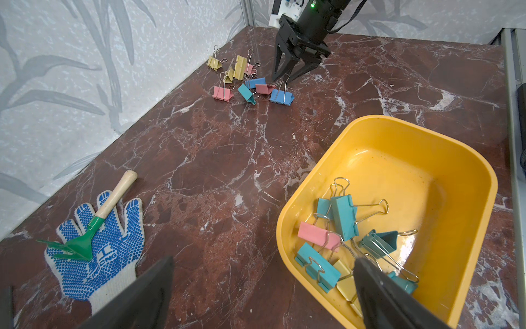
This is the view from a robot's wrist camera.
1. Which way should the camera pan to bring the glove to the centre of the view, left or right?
left
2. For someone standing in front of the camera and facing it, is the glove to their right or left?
right
